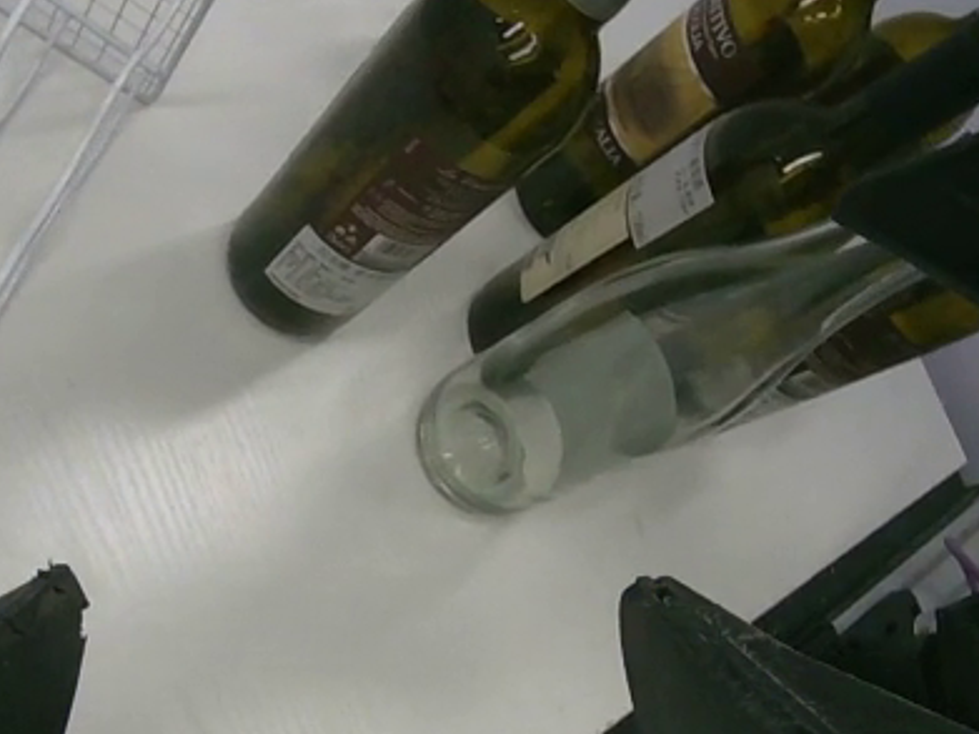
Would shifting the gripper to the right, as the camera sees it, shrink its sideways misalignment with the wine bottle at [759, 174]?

yes

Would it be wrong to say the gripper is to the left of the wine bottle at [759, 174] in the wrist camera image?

no

